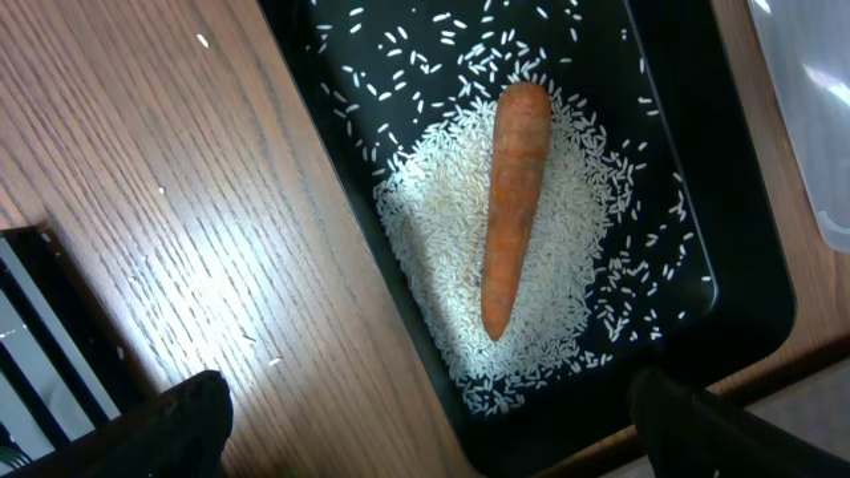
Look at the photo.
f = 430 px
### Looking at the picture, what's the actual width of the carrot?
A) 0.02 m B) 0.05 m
A) 0.02 m

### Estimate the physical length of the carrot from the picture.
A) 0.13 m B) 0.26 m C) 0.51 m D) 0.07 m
A) 0.13 m

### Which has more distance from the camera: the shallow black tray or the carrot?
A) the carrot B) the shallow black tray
B) the shallow black tray

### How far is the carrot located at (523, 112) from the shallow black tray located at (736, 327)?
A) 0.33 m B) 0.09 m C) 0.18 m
C) 0.18 m

